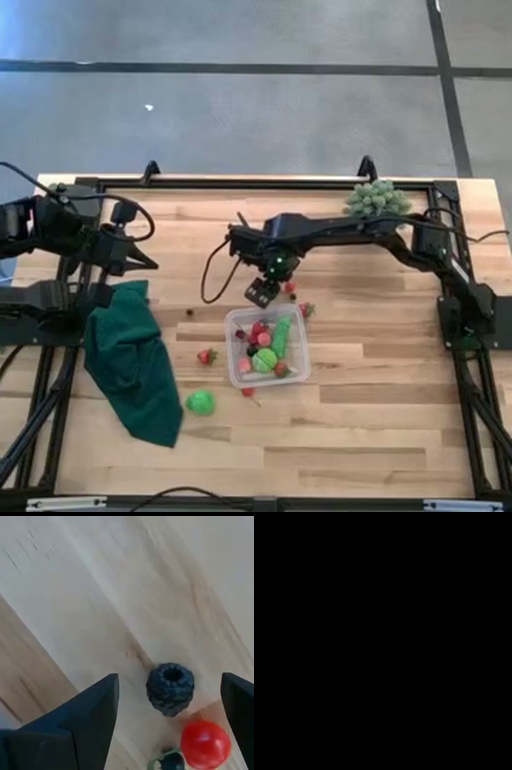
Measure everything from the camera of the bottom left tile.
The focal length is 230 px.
Operator: How far away from the viewer does the dark berry at 169,689 sit?
Robot: 108 mm.
Operator: Quick one: is the dark berry at 169,689 under 10 mm wide? Reply YES or NO.
Robot: NO.
